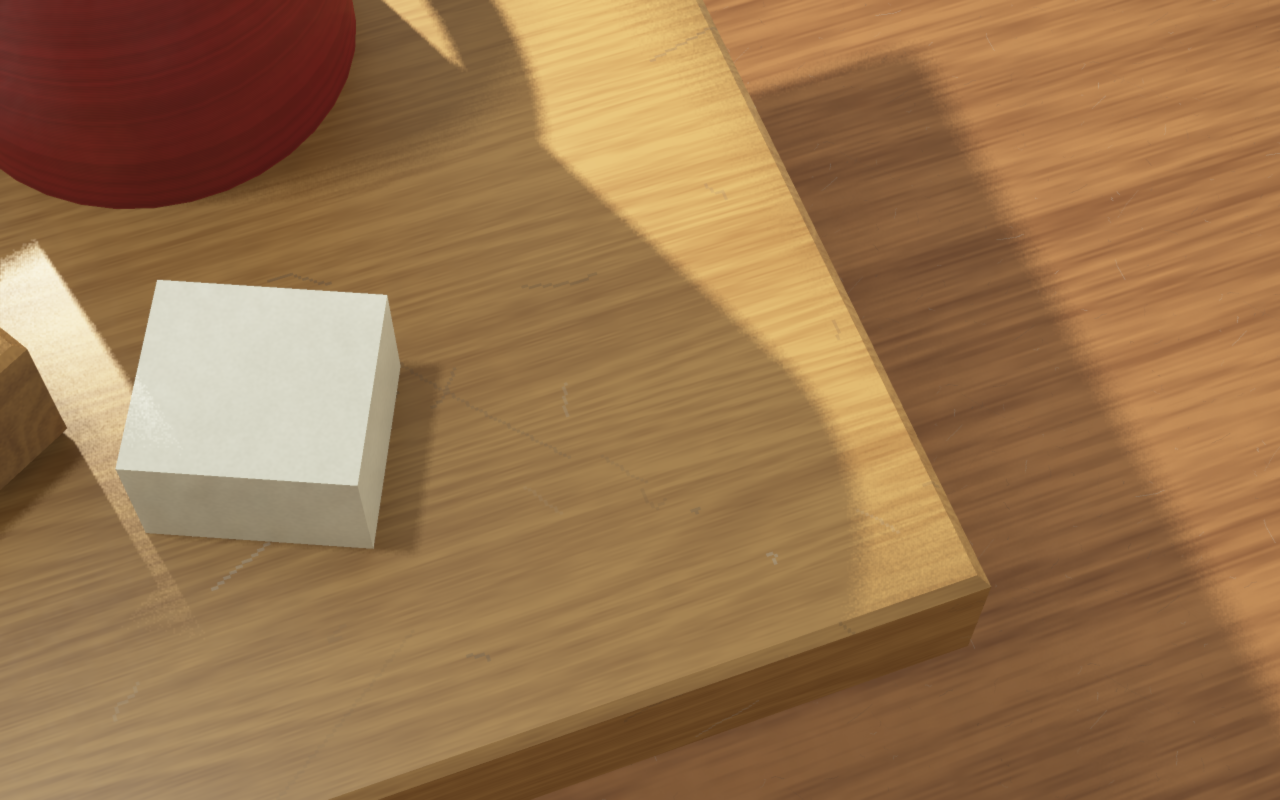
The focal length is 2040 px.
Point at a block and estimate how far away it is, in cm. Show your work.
Pixel: (261, 414)
Edge pixels: (130, 404), (391, 422)
Size in pixels = √((391 - 130)² + (422 - 404)²) = 262 px
Actual size ≈ 4.2 cm
Depth = focal length × actual size / size in pixels = 2040 × 4.2 / 262 = 32.7 cm
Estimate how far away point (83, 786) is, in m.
0.317
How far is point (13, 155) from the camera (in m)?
0.363
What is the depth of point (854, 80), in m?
1.188
